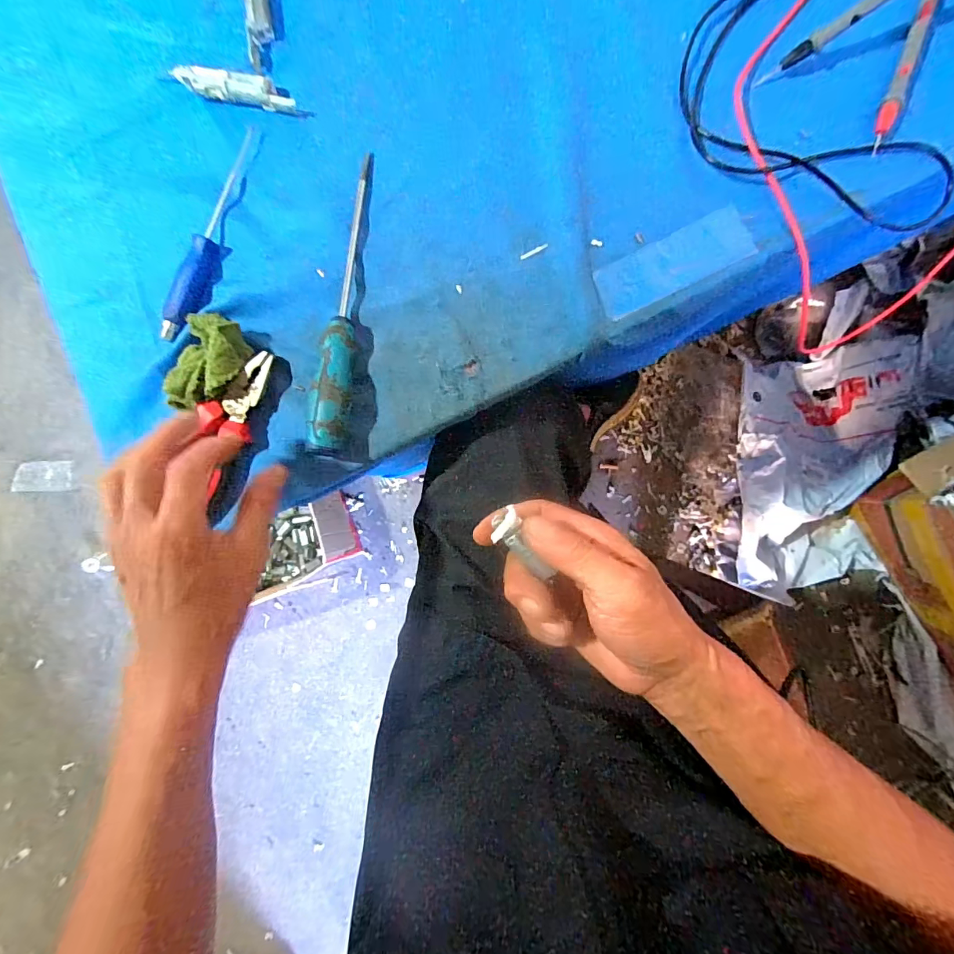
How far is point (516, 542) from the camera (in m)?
0.260
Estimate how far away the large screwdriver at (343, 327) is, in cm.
35.9
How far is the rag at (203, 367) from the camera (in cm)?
36.7
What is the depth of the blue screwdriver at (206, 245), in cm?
38.7
